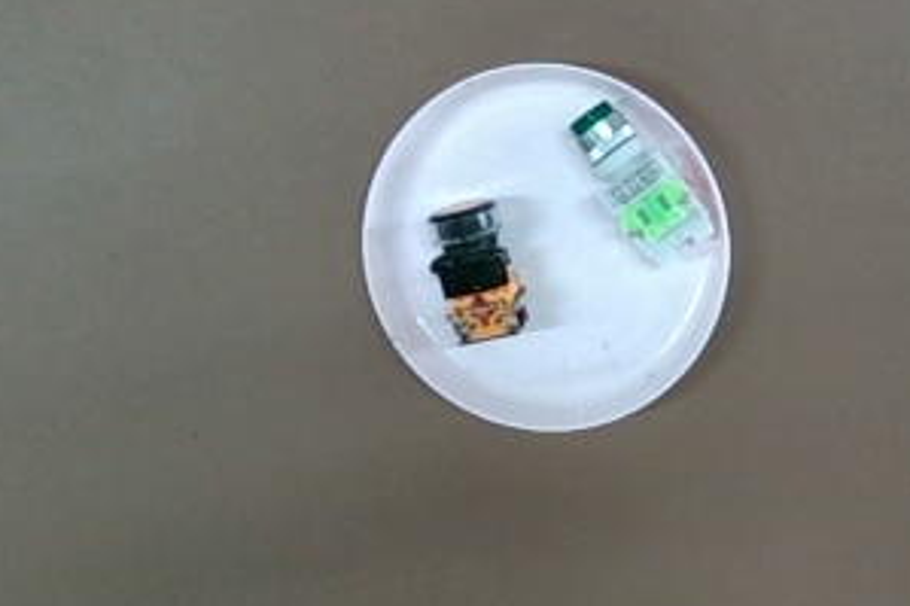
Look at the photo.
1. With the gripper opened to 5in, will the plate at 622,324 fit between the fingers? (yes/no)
no
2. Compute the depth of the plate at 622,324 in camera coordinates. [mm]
I'd say 596mm.
